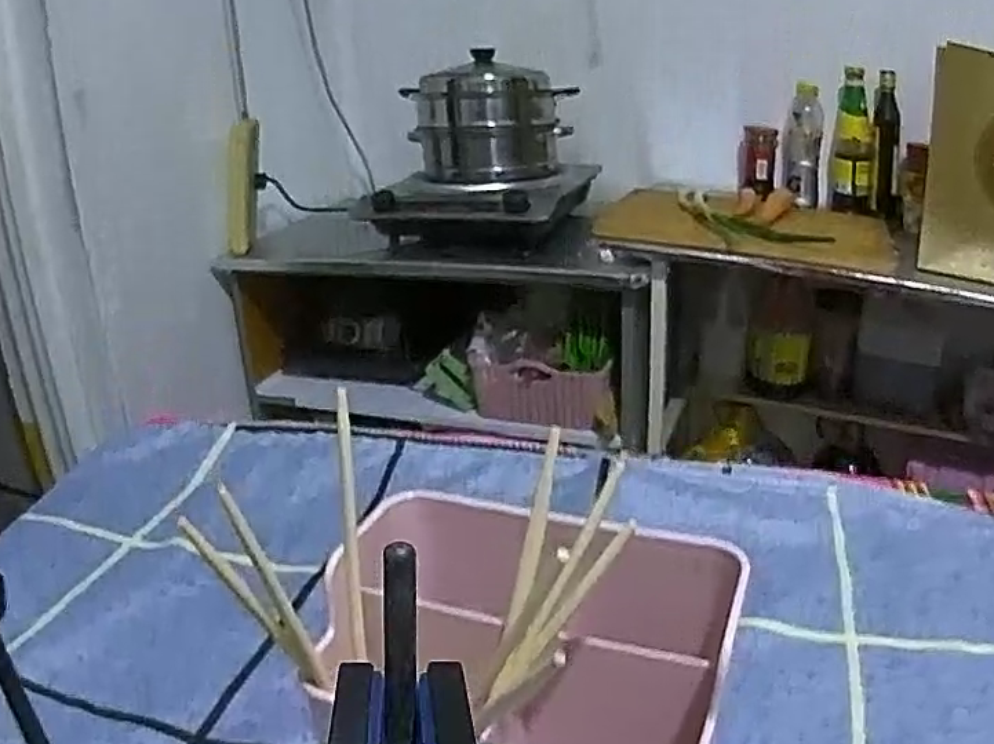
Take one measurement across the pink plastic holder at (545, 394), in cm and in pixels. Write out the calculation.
Physical size ≈ 21.0 cm
Edge pixels: (475, 385), (605, 402)
Size in pixels = √((605 − 475)² + (402 − 385)²) = 131 px
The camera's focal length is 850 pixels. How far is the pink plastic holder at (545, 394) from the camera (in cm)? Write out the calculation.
Depth = focal length × physical size ÷ size in pixels = 850 × 21.0 ÷ 131 = 136.3 cm
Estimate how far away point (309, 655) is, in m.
0.292
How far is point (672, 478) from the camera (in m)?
0.575
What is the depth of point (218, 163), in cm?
137.7
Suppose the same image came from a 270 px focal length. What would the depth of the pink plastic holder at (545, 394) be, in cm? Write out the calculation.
Depth = focal length × physical size ÷ size in pixels = 270 × 21.0 ÷ 131 = 43.3 cm
